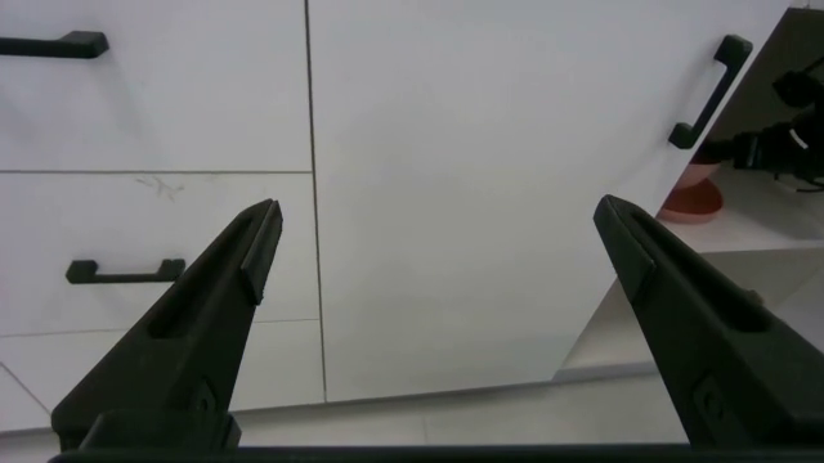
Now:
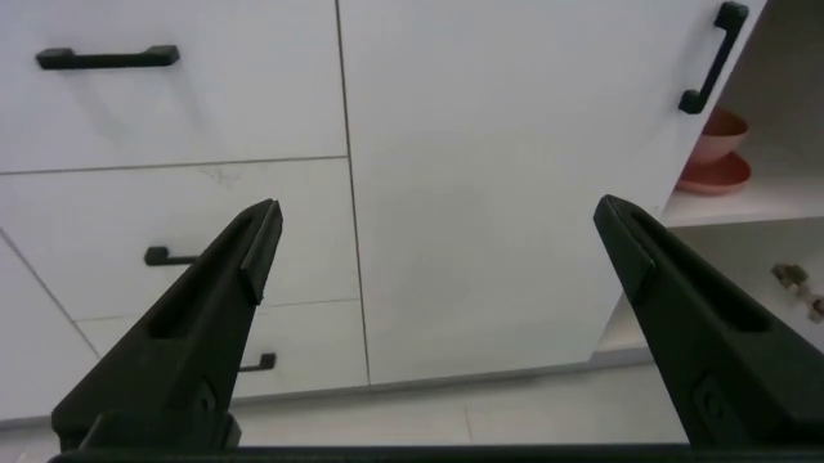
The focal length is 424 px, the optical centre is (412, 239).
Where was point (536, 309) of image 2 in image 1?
[504, 331]
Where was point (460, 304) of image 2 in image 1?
[426, 325]
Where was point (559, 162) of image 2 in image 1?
[541, 189]
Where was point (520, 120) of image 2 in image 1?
[505, 144]
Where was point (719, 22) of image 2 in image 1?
[719, 56]
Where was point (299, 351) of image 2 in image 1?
[250, 369]
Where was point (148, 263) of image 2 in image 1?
[71, 280]
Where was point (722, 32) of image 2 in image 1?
[723, 68]
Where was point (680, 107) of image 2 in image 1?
[670, 140]
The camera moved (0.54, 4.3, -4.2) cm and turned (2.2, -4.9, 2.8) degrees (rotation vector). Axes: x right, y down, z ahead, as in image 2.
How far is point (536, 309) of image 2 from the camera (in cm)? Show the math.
In image 1: (504, 331)
Lens distortion: small
Without the rotation = (504, 331) rotated by (-2.2, 4.9, -2.8) degrees = (549, 345)
Shift in y = 345 - 309 = 36 px
Pixels from centre = 345 - 239 = 106 px
Depth = (focal length * move down - pixels from centre * move ahead) / shift = (424 * 4.3 - 106 * (-4.2)) / 36 = (1823.2 - (-445.2)) / 36 = 2268.4 / 36 = 63.0 cm
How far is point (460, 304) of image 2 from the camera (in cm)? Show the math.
In image 1: (426, 325)
Lens distortion: small
Without the rotation = (426, 325) rotated by (-2.2, 4.9, -2.8) degrees = (467, 341)
Shift in y = 341 - 304 = 37 px
Pixels from centre = 341 - 239 = 102 px
Depth = (focal length * move down - pixels from centre * move ahead) / shift = (424 * 4.3 - 102 * (-4.2)) / 37 = (1823.2 - (-428.4)) / 37 = 2251.6 / 37 = 60.9 cm
